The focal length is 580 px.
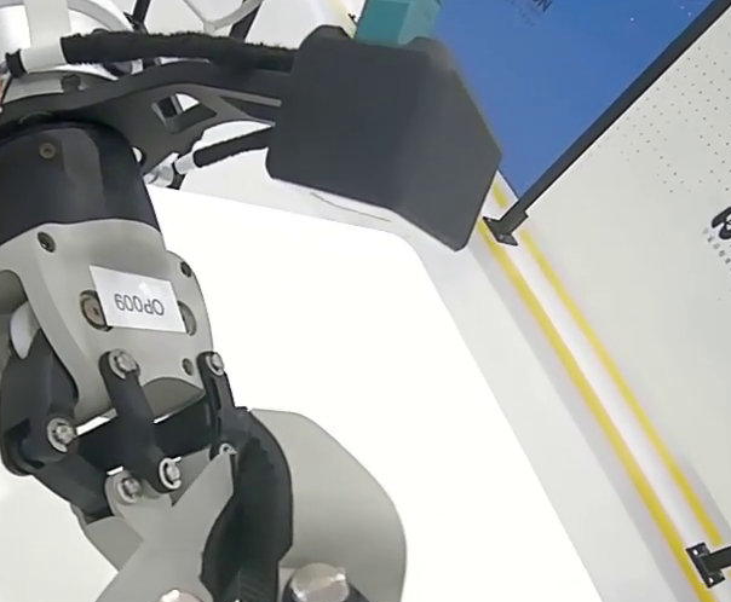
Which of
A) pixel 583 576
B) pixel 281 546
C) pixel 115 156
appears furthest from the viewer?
pixel 583 576

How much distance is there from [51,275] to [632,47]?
77.94 inches

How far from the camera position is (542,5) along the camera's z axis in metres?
1.993

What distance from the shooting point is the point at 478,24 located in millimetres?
2117

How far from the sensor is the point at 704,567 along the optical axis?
5.371ft

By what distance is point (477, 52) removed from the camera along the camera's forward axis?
2123 mm

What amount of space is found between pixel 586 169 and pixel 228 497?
6.477ft

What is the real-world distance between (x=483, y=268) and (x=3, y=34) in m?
1.883

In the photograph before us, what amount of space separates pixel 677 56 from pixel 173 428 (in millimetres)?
1922

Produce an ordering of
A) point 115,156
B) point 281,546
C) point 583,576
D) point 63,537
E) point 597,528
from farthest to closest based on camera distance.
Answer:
point 597,528
point 583,576
point 63,537
point 115,156
point 281,546

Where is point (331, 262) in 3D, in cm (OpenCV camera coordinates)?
(-3.8, -3.4, 59.7)

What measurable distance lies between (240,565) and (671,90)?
1945mm

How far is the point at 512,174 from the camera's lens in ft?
6.761

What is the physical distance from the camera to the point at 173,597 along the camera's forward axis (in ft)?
0.239

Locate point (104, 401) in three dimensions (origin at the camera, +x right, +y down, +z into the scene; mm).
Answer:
(-68, 26, 143)

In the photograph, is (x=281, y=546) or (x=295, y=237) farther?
(x=295, y=237)

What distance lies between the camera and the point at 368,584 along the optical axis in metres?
0.082

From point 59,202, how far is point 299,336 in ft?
1.160

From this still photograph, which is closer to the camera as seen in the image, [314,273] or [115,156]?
[115,156]

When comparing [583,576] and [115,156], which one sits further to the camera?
[583,576]

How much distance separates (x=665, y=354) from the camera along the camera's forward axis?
178.1 cm

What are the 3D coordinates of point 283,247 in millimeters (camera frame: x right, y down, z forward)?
(-81, -48, 567)

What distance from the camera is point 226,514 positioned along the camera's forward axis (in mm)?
94
